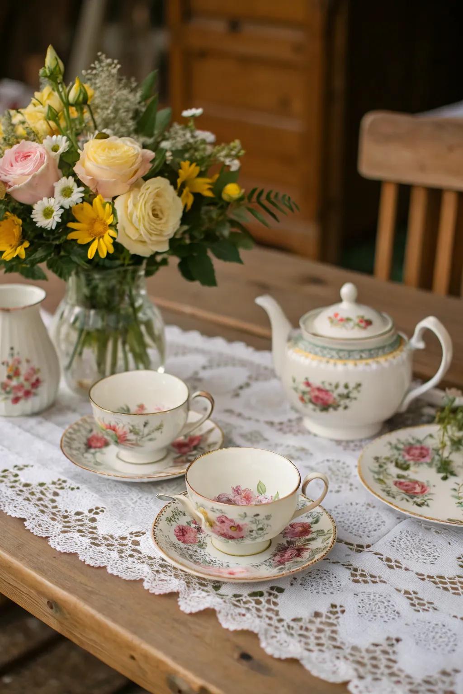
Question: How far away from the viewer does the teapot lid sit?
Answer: 1.28 m

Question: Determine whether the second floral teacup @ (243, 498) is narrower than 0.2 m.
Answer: yes

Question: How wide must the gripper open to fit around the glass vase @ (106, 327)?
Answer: 0.13 m

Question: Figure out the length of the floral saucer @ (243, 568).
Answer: 0.16 m

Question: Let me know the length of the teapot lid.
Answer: 0.10 m

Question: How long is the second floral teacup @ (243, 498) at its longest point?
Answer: 0.15 m

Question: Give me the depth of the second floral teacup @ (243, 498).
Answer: 1.11 m

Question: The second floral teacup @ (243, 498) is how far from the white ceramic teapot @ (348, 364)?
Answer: 0.22 m

